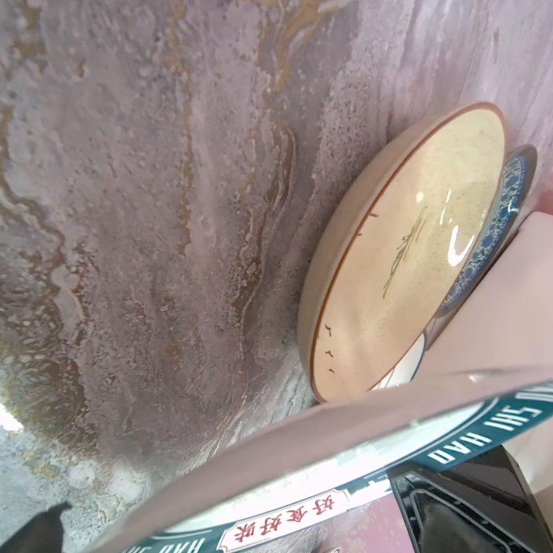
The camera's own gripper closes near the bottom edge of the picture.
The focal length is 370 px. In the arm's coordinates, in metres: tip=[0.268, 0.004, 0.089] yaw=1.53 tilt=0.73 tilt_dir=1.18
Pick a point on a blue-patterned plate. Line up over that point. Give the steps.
Blue-patterned plate: pixel (520, 163)
Where the gripper would land: (105, 350)
Error right in the picture ~ 0.369 m
Error up in the picture ~ -0.009 m (measured in the arm's xy plane; from this camera angle, the point appears above the landing spot)
Picture right, in the arm's axes = (cos(yaw), sin(yaw)) = (cos(1.53), sin(1.53)) = (0.041, 0.999)
Picture up, in the arm's axes = (-sin(yaw), cos(yaw)) = (-0.999, 0.041)
Move = error right * picture right + error up * picture up = 0.369 * (0.041, 0.999) + (-0.009) * (-0.999, 0.041) = (0.024, 0.368) m
New position = tip + move = (0.268, 0.004) + (0.024, 0.368) = (0.292, 0.372) m
Length of the move = sqrt(0.024**2 + 0.368**2) = 0.369 m
Lined up to begin with (within 0.02 m)? 0.369 >= 0.02, so no
